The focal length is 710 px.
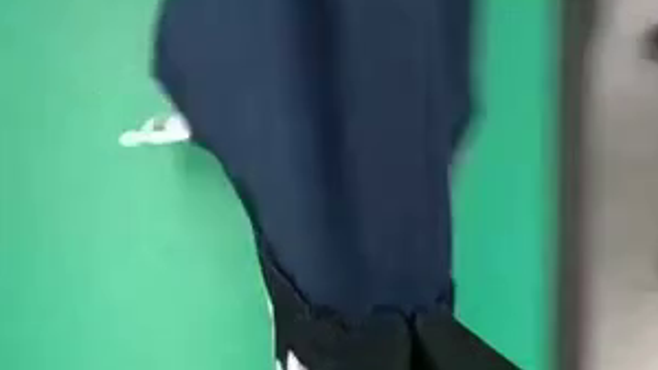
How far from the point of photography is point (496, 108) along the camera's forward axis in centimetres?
34.1

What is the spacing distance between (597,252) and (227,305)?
95.3 cm

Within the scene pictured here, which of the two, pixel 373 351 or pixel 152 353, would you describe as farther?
pixel 152 353

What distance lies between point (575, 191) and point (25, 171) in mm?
261

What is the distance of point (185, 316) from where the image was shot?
0.329 m

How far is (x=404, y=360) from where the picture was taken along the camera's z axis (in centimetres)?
8.4

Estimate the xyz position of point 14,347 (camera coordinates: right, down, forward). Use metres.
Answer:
(-0.148, 0.076, 0.326)

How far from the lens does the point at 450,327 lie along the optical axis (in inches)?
3.74

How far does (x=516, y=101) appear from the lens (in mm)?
341

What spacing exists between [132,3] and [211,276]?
13.7cm

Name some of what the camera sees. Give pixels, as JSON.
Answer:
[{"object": "navy cloth", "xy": [323, 55]}]

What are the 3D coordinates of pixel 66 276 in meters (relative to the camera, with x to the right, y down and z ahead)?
(-0.123, 0.043, 0.330)

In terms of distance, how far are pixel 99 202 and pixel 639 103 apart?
1.056 m

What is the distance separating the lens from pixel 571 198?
0.337 m

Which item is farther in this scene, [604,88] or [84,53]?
[604,88]

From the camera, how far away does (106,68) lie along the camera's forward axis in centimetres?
34.1

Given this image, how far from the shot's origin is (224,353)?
0.327 m
